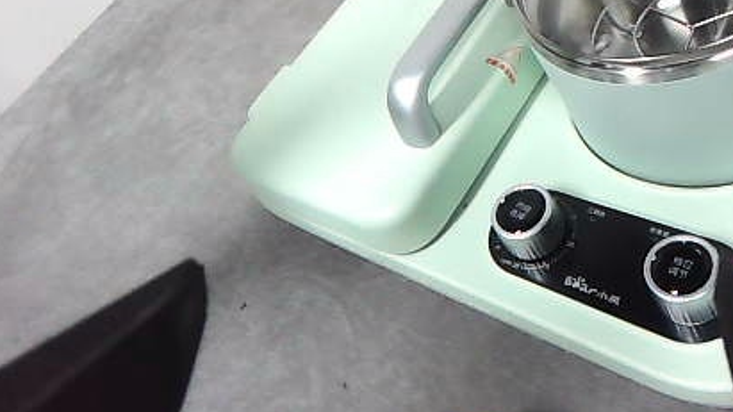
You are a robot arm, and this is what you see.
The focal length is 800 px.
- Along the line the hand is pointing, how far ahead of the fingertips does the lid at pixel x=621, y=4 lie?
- The along-axis distance from the fingertips to the lid at pixel x=621, y=4 works out to 26.7 cm.
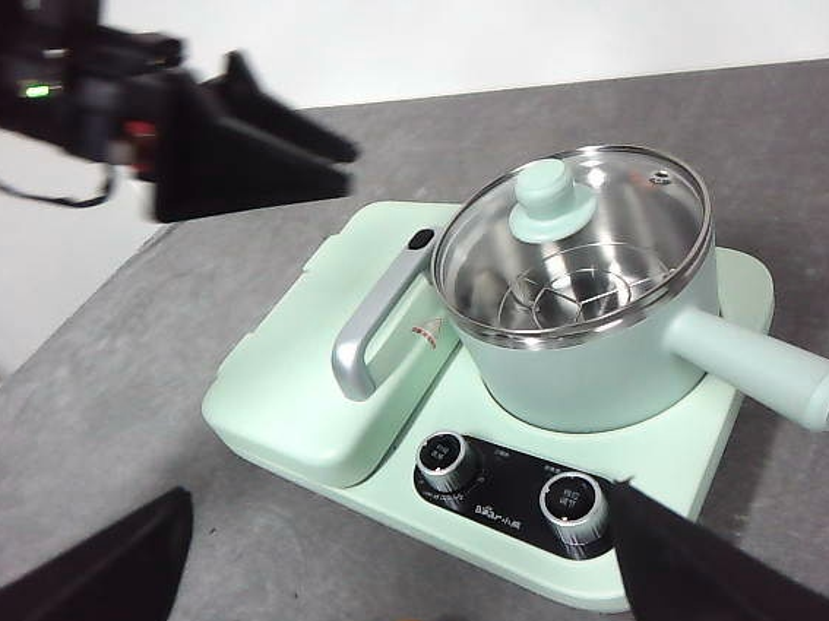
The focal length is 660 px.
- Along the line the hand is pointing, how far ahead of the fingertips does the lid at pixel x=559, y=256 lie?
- The along-axis distance from the fingertips to the lid at pixel x=559, y=256 works out to 25.8 cm.
